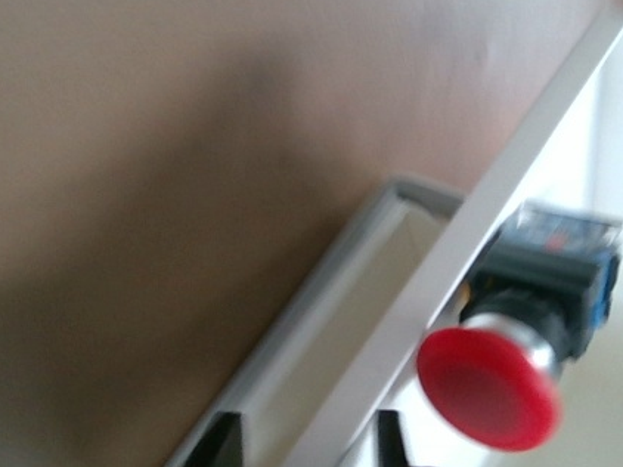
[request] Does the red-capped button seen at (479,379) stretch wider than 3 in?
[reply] No.
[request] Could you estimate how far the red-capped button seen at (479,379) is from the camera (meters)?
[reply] 0.139
